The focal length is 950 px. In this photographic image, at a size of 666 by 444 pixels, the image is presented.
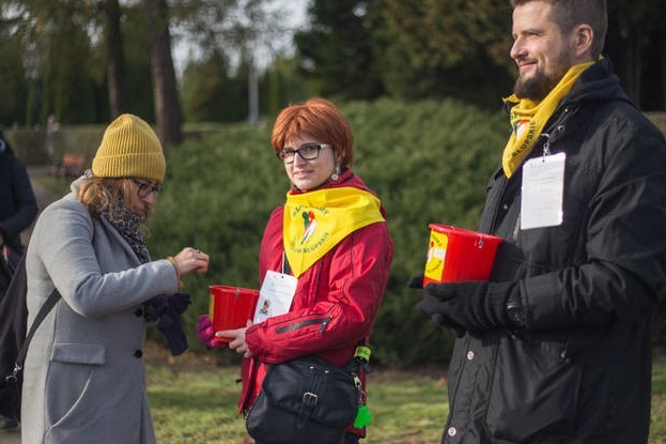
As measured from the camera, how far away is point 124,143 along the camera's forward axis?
321cm

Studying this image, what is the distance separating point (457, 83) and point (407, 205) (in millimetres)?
7202

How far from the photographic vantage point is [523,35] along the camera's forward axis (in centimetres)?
263

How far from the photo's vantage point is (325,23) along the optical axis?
72.0 feet

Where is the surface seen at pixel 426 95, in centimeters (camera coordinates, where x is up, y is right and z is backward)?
(219, 161, -1631)

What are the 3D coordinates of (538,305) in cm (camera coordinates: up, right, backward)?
(-21, 53, -243)

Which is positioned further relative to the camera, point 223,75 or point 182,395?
point 223,75

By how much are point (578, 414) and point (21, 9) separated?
42.7ft

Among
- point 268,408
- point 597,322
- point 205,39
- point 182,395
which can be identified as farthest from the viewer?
point 205,39

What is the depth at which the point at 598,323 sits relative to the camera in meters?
2.45

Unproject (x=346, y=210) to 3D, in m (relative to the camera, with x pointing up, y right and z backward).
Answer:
(0.04, 0.05, -3.15)

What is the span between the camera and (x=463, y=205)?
30.2 feet

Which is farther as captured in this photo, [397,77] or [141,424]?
[397,77]

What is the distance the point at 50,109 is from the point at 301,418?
109 feet

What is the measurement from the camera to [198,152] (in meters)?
12.3

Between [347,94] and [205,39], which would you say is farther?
[347,94]

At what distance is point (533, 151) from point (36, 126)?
105ft

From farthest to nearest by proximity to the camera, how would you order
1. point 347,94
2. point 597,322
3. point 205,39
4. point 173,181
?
point 347,94 > point 205,39 > point 173,181 > point 597,322

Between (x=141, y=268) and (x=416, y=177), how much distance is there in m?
6.92

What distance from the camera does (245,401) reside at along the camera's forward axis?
3.33 metres

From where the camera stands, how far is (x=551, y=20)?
8.42ft

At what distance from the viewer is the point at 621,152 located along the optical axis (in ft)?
7.84

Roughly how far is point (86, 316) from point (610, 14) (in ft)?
36.9
